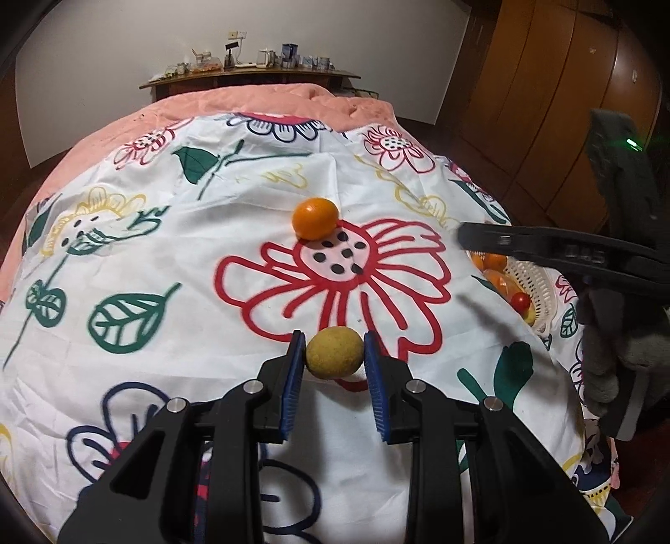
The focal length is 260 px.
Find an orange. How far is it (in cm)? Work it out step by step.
Location: (315, 216)
Edge pixels: (292, 219), (337, 219)
Span in pixels = 337 - 292 = 45 px
Real span ≈ 4.1 cm
Distance from the camera = focal length · real span / span in pixels = 260 · 4.1 / 45 = 23.7 cm
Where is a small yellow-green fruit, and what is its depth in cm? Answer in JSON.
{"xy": [333, 354], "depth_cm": 11.2}
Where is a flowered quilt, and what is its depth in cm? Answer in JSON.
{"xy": [166, 273], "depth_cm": 14.9}
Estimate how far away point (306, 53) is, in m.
1.910
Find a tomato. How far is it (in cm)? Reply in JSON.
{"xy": [519, 301], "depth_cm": 27.2}
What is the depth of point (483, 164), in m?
1.795
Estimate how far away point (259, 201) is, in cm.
23.0
